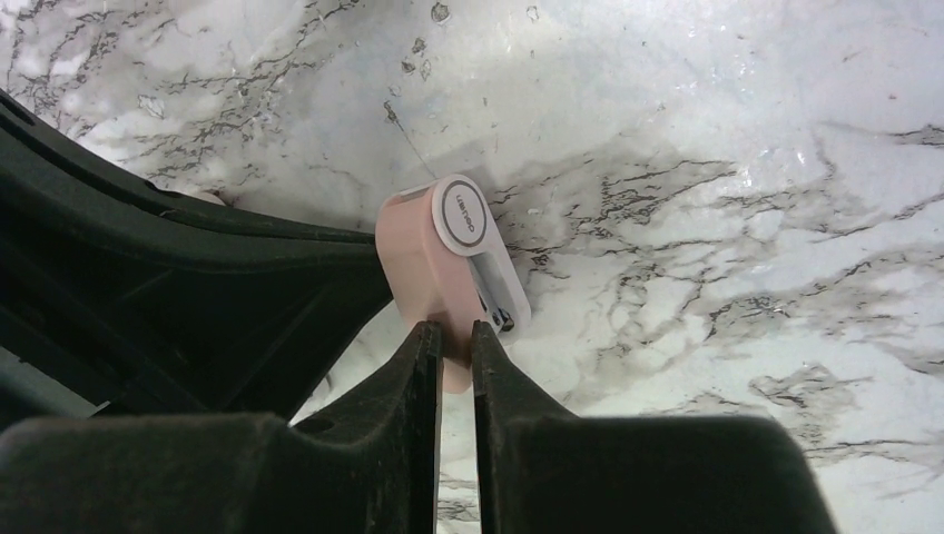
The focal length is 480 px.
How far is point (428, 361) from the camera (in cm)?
11.0
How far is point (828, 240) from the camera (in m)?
0.147
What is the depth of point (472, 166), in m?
0.164
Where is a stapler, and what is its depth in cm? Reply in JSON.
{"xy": [423, 261], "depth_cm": 14.0}
